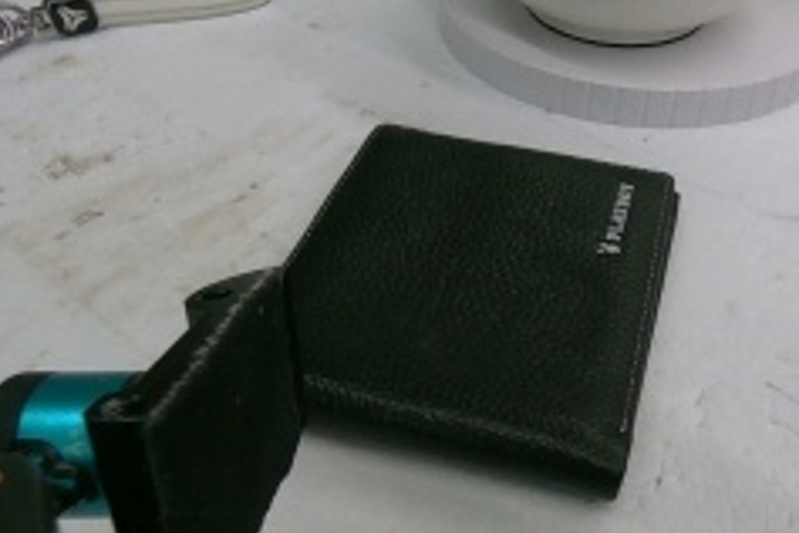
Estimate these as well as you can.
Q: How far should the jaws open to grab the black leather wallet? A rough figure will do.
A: Around 94 mm, I'd say.
